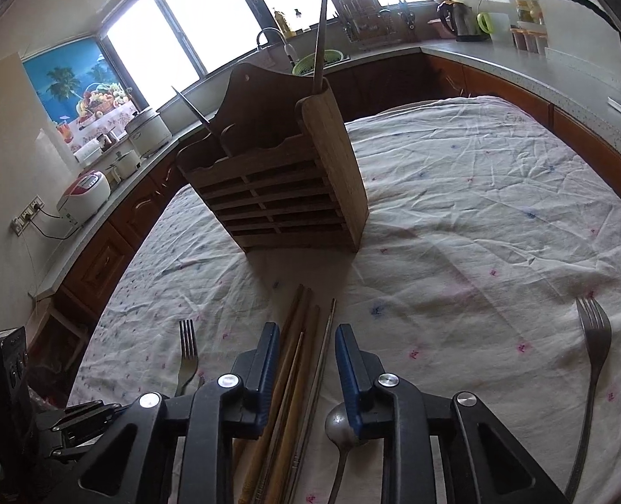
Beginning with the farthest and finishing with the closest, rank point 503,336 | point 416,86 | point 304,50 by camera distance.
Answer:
point 304,50
point 416,86
point 503,336

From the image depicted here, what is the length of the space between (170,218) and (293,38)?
1.56 m

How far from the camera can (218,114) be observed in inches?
9.53

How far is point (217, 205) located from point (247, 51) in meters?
2.01

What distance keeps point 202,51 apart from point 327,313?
2.32 meters

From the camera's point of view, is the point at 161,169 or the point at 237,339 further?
the point at 161,169

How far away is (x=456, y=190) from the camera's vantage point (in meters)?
0.24

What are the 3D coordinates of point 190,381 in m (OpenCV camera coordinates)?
(-0.109, 0.118, 0.203)

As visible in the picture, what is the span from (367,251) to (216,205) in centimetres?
15.7

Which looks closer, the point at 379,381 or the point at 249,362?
the point at 379,381

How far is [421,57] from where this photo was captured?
2.980ft

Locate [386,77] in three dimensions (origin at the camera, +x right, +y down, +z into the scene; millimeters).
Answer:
(362, -832, 1029)

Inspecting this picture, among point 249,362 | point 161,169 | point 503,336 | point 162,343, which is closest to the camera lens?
point 249,362

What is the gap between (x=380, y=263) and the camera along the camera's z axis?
0.22 m

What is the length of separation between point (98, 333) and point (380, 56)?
140.0cm

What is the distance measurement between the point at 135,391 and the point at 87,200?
1.21 m

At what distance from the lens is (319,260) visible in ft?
0.82

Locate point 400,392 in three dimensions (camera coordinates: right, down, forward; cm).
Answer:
(2.5, 3.8, 6.3)

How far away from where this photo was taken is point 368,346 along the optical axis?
173 millimetres

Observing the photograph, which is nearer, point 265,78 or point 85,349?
point 265,78

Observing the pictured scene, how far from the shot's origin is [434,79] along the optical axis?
92.1 centimetres

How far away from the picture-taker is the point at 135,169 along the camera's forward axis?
1.26 m

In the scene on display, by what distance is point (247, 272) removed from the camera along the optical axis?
0.28m
